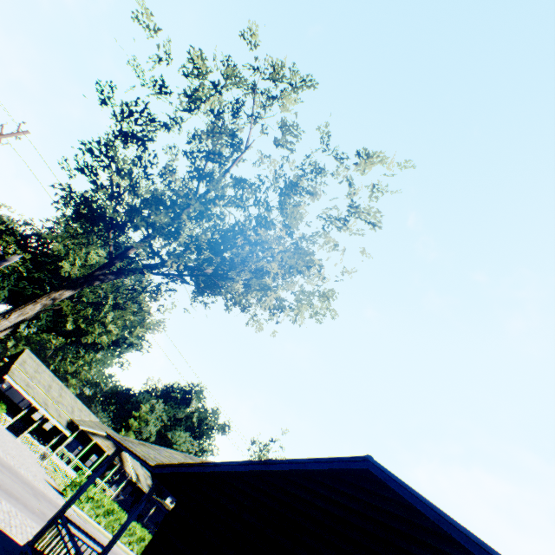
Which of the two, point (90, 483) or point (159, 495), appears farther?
point (159, 495)

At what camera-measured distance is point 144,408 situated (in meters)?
63.3

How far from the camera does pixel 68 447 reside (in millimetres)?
36844

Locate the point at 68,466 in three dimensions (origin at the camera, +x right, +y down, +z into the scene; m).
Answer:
(-25.38, 22.85, 33.62)

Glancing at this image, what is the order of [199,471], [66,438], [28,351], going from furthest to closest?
1. [28,351]
2. [66,438]
3. [199,471]

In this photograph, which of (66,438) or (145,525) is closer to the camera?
(66,438)

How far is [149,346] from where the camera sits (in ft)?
221

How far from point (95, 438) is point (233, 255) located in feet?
124

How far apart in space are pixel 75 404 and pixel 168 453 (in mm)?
40370

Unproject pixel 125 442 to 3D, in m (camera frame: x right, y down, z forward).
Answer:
(-5.78, 6.28, 10.55)

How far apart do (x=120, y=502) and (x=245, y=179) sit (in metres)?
55.7

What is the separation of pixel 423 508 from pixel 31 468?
34535mm

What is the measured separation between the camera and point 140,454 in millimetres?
9445

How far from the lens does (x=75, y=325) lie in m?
29.0

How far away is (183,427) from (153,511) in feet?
65.2

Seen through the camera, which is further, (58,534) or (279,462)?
(58,534)

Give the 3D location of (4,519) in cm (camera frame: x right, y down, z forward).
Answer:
(-1242, 1100, 1264)

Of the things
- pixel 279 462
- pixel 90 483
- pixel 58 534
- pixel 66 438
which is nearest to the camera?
pixel 279 462

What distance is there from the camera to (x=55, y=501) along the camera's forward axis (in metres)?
21.8

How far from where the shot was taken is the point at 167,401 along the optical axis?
77.1 meters

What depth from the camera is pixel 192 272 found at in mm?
15906

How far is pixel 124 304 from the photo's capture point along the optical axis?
34.8 m

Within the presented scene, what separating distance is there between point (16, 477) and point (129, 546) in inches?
673
